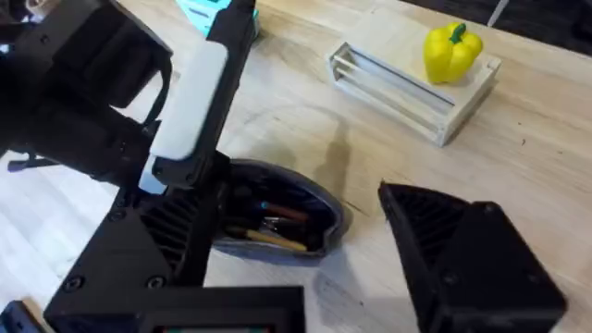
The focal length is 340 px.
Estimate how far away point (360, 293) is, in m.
0.394
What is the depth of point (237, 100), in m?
0.542
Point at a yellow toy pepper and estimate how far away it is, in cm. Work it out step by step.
Location: (453, 46)
Edges: (447, 26), (459, 79)
Span in pixels = sqrt((459 - 447)^2 + (79 - 26)^2) = 54 px
Actual span ≈ 5.9 cm
Distance = focal length * actual span / span in pixels = 340 * 5.9 / 54 = 37.1 cm
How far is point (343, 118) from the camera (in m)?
0.481
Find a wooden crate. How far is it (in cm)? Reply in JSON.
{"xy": [376, 68], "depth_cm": 45.6}
